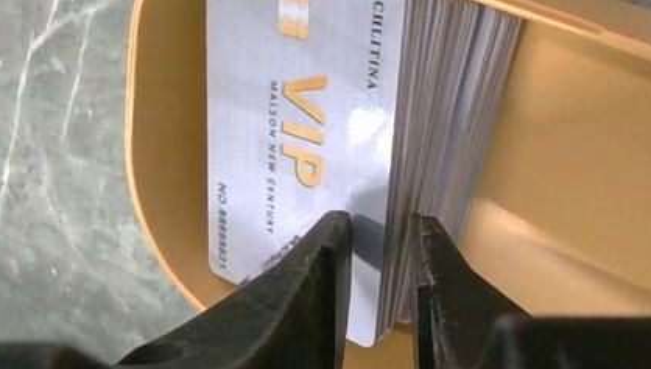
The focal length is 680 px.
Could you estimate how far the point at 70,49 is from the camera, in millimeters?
roughly 260 millimeters
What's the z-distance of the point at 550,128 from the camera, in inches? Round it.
roughly 6 inches
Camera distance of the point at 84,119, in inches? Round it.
roughly 11 inches
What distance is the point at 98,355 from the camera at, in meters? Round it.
roughly 0.32 meters
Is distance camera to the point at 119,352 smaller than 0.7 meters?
yes
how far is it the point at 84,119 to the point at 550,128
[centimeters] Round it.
roughly 19 centimeters
